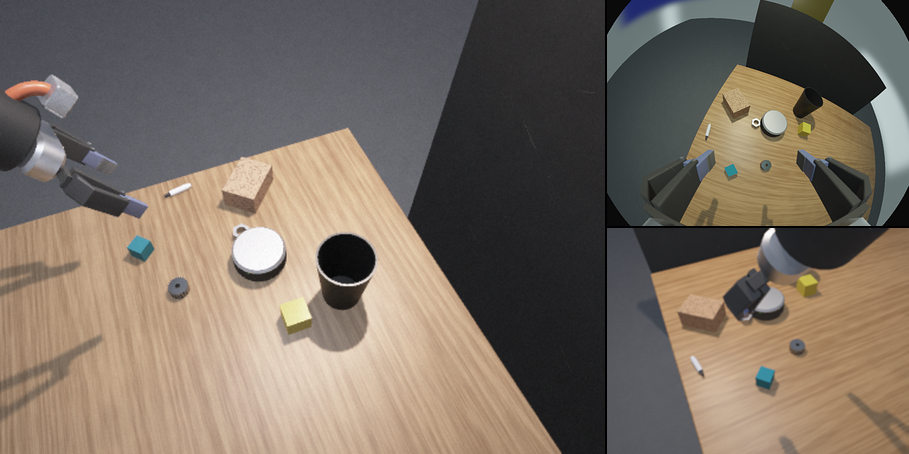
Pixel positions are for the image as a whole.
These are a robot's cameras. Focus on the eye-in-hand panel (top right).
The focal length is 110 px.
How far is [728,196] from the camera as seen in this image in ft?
0.697

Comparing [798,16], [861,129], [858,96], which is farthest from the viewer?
[858,96]

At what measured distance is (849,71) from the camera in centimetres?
50.1

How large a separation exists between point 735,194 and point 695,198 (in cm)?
11.6

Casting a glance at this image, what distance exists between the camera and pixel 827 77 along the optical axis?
2.037ft

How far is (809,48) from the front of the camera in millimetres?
501

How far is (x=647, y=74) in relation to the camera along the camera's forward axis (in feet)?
3.278

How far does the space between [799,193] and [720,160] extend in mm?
269

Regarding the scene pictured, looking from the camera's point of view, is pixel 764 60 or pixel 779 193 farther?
pixel 764 60

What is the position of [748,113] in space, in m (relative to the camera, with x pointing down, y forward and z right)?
(0.000, 0.353, -0.033)

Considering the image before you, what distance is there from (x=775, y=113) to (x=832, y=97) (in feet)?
2.394

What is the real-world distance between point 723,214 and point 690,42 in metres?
2.718

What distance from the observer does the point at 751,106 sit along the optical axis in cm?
36.8

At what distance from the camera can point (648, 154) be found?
581 millimetres

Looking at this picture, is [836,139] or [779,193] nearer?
[779,193]

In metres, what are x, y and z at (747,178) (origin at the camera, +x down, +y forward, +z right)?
(0.180, 0.251, -0.028)

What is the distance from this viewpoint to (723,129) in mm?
306
